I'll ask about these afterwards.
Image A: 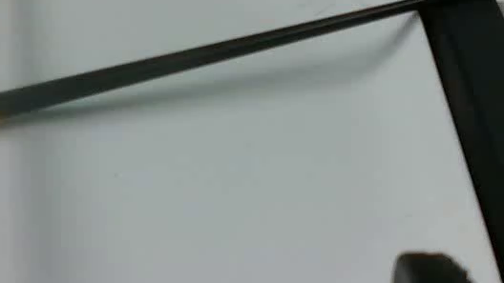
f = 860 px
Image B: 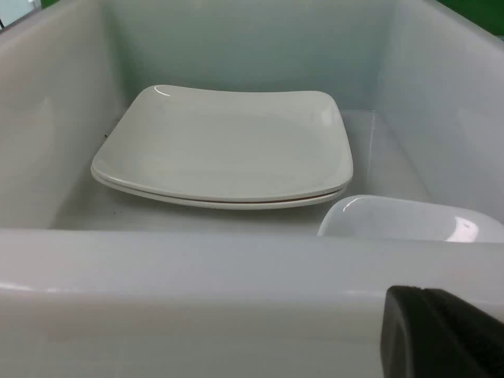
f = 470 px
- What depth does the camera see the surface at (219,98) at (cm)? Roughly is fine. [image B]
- about 57 centimeters
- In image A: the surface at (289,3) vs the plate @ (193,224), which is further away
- the surface at (289,3)
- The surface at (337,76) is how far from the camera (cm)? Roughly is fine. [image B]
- about 60 centimeters
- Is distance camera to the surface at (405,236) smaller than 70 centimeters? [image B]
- yes
